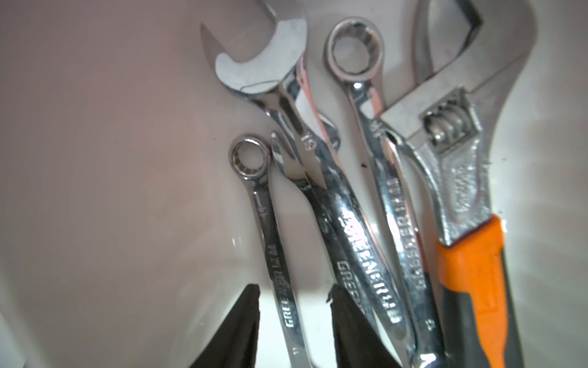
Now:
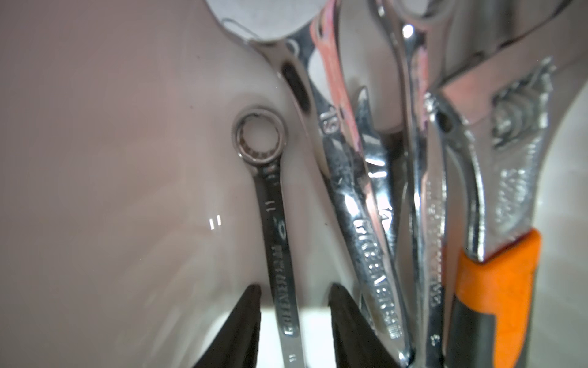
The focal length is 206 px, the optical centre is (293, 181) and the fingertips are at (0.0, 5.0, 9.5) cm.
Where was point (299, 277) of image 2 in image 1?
[298, 272]
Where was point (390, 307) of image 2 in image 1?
[385, 292]
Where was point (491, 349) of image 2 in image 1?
[474, 324]
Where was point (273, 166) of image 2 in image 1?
[262, 179]
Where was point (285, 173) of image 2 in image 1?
[274, 184]
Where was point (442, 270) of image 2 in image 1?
[420, 256]
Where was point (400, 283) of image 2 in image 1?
[390, 268]
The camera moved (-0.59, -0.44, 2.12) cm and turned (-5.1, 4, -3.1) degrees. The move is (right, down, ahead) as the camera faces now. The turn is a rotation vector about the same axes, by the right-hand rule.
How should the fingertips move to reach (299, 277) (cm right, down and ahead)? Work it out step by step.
In image 1: (298, 272)
Lens distortion: small
With the camera's turn undone = (298, 272) rotated by (5.1, -4, 3.1) degrees = (279, 251)
Parallax in y = 251 - 277 = -26 px
Pixels from centre = 251 - 181 = 70 px
Depth = (focal length * move down - pixels from centre * move ahead) / parallax = (206 * (-0.44) - 70 * 2.12) / (-26) = (-90.64 - 148.4) / (-26) = -239.04 / (-26) = 9.2 cm
Right of the camera ≈ 0.3 cm
Down from the camera ≈ 4.0 cm
From the fingertips = (right, down, depth) - fingertips = (0.3, 4.0, 9.2) - (0.0, 5.0, 9.5) = (0.3, -1.0, -0.3) cm
Between the fingers? maybe
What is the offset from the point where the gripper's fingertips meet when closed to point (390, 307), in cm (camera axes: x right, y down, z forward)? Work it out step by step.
In image 1: (385, 292)
Lens distortion: small
With the camera's turn undone = (385, 292) rotated by (5.1, -4, 3.1) degrees = (360, 271)
Parallax in y = 271 - 307 = -36 px
Pixels from centre = 271 - 181 = 90 px
Depth = (focal length * move down - pixels from centre * move ahead) / parallax = (206 * (-0.44) - 90 * 2.12) / (-36) = (-90.64 - 190.8) / (-36) = -281.44 / (-36) = 7.8 cm
Right of the camera ≈ 3.7 cm
Down from the camera ≈ 4.5 cm
From the fingertips = (right, down, depth) - fingertips = (3.7, 4.5, 7.8) - (0.0, 5.0, 9.5) = (3.7, -0.5, -1.7) cm
Between the fingers? maybe
